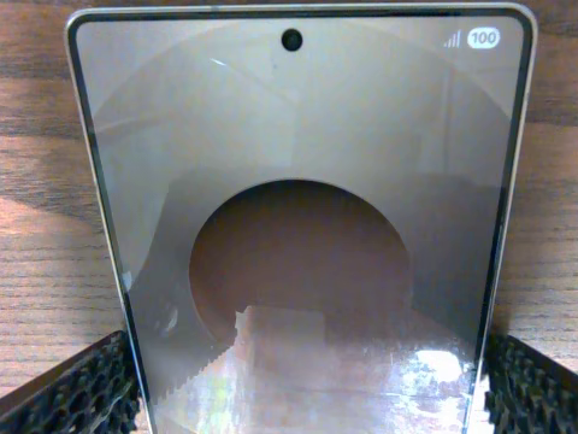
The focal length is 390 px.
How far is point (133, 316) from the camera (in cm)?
8.3
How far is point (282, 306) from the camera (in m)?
0.082
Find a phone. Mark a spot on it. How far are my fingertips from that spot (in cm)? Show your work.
Where the fingertips would meet: at (321, 356), depth: about 9.5 cm
Phone: at (302, 128), depth: about 6.7 cm
Ahead = object depth - fingertip depth = 6.7 - 9.5 = -2.8 cm
Right of the fingertips: about -0.3 cm
Down from the fingertips: about -4.9 cm
Straight-line distance = sqrt(ahead^2 + right^2 + down^2) = sqrt((-2.8)^2 + (-0.3)^2 + (-4.9)^2) = 5.7 cm
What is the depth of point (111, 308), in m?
0.093
